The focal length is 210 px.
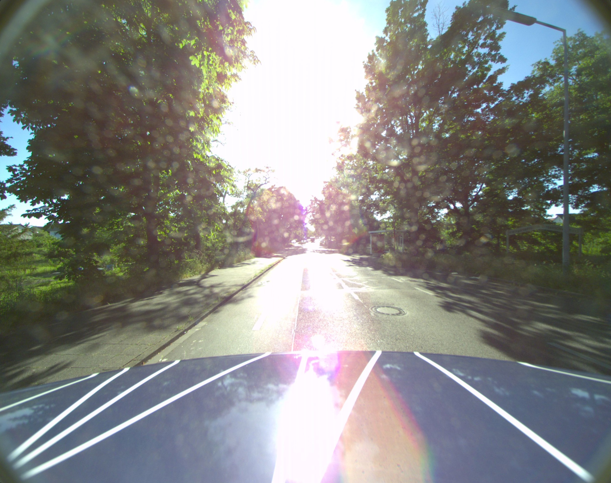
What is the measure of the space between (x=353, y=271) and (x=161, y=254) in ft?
33.7

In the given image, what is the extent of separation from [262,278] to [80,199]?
283 inches

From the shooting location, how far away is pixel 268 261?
17699 millimetres

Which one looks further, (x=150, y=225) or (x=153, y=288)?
(x=150, y=225)

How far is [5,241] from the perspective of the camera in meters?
9.08

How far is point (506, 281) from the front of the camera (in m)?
7.76

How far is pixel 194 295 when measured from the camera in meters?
6.66

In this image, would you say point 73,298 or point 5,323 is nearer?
point 5,323

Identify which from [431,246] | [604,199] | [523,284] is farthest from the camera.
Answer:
[431,246]

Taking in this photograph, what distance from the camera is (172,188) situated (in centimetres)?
650

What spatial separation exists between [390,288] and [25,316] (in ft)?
30.0

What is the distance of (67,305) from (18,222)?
430cm

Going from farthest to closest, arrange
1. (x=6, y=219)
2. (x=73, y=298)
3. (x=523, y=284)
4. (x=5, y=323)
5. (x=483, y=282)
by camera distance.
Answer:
(x=6, y=219), (x=483, y=282), (x=523, y=284), (x=73, y=298), (x=5, y=323)

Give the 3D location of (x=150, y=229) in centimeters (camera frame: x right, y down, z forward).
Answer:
(-667, -61, 916)

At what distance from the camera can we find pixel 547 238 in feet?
58.5

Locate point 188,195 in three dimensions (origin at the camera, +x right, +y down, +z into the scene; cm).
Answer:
(-529, -217, 959)

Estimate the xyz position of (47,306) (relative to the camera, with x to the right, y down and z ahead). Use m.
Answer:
(-5.59, 1.35, 4.62)

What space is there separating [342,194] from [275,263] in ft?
48.6

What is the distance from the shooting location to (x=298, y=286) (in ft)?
26.4

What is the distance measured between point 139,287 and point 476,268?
12.9 metres

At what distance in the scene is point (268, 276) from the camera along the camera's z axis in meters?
10.6

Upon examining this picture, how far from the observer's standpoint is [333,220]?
44363mm

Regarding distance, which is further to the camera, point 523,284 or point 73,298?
point 523,284
